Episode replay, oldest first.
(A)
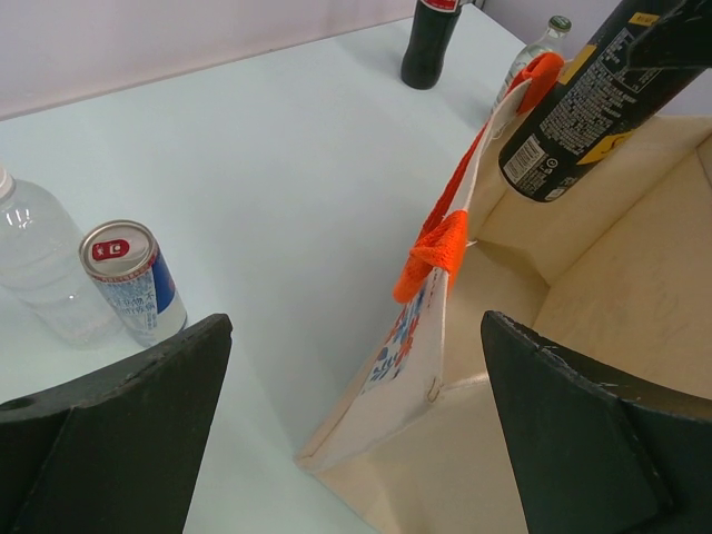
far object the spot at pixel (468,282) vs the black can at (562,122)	The spot at pixel (468,282)
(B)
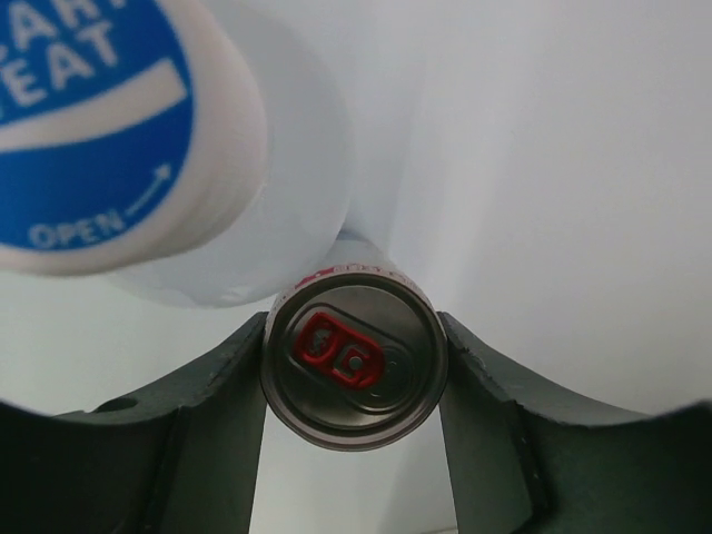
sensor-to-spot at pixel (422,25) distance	235 millimeters
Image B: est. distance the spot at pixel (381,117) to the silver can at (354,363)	165 millimeters
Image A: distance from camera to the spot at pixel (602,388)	81 millimeters
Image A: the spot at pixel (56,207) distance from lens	306 millimeters
